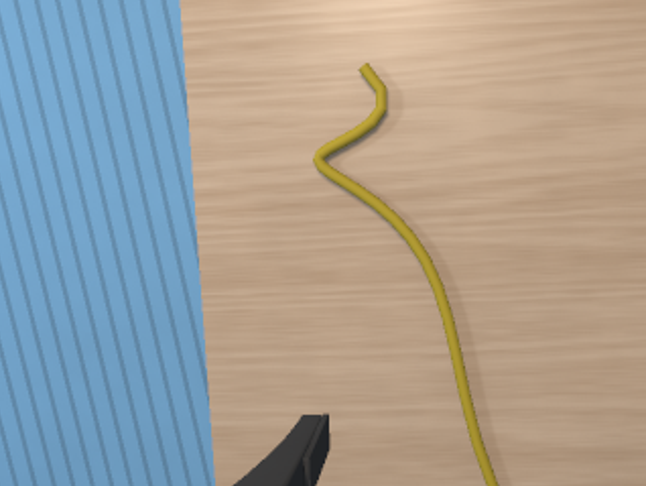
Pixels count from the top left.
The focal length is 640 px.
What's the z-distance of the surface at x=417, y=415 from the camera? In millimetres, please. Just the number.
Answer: 365
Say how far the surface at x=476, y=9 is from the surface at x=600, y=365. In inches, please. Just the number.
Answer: 8.3
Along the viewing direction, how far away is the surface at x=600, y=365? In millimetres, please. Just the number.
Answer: 342
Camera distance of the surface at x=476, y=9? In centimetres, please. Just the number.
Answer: 35.0
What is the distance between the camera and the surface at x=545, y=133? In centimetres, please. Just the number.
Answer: 34.4
